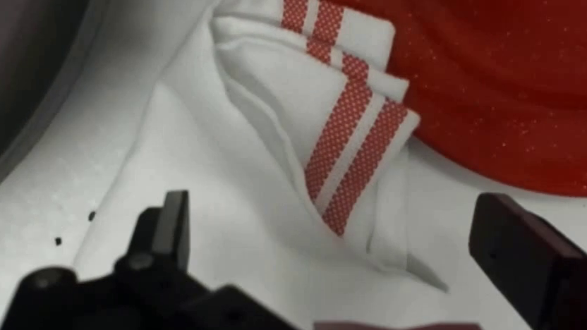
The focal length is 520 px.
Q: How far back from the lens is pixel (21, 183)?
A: 215 mm.
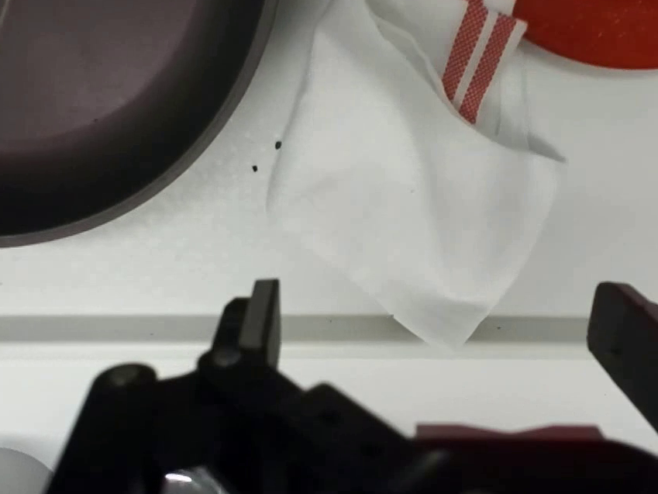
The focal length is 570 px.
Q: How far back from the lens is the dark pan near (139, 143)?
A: 304 mm.
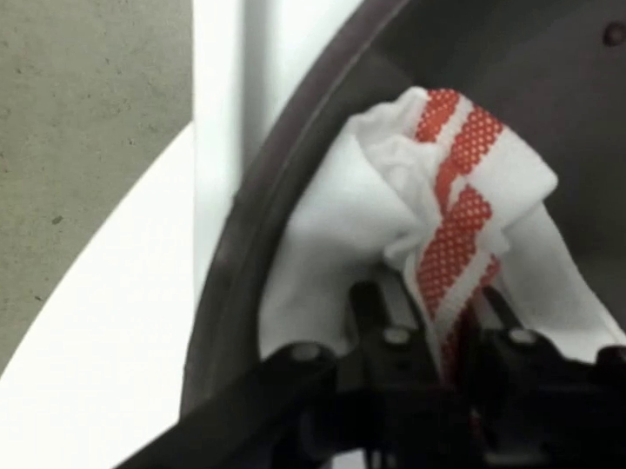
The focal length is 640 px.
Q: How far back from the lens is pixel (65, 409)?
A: 200 mm.
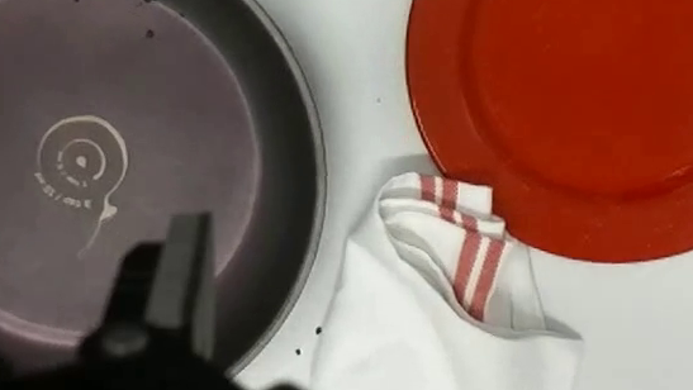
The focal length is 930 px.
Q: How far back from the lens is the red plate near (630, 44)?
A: 576 mm.
